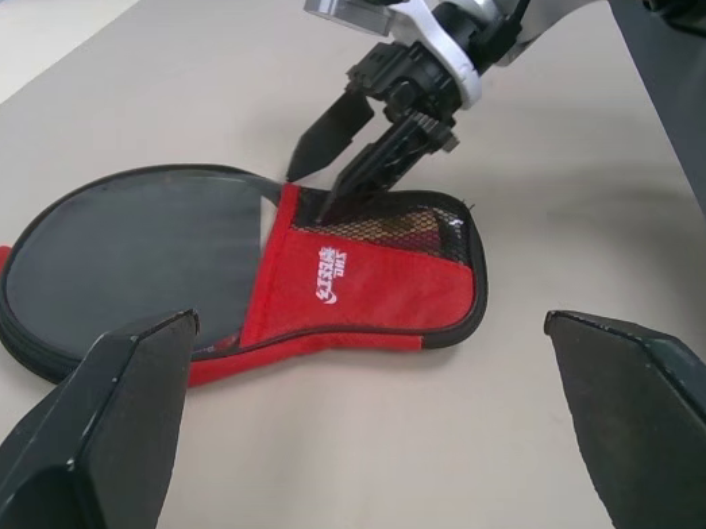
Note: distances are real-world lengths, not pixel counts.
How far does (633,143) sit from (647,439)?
0.391 metres

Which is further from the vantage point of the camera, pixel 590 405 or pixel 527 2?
pixel 527 2

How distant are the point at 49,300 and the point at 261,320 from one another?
0.123 meters

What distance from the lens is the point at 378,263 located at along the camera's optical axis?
0.972 ft

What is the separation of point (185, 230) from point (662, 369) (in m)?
0.299

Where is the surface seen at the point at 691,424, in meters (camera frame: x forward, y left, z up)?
(0.066, -0.042, -0.020)

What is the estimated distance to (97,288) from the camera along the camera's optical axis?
0.292 m

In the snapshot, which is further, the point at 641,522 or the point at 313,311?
the point at 313,311

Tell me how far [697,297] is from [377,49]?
0.227 metres

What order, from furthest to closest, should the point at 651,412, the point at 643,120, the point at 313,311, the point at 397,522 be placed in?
the point at 643,120, the point at 313,311, the point at 397,522, the point at 651,412

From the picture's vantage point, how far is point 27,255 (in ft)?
1.026

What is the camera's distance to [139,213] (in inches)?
13.50

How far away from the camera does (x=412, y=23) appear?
28.3 cm

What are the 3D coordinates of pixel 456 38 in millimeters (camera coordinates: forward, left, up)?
(294, -56, 123)

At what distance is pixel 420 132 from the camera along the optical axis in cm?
29.7

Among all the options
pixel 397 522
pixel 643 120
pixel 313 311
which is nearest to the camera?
pixel 397 522

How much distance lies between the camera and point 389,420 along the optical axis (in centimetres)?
24.0

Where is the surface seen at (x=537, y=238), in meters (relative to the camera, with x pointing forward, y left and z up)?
(0.334, -0.114, 0.016)

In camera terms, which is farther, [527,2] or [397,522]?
[527,2]

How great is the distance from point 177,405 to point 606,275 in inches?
11.05

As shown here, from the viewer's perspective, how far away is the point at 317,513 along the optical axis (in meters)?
0.209

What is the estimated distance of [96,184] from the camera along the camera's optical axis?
0.366 metres
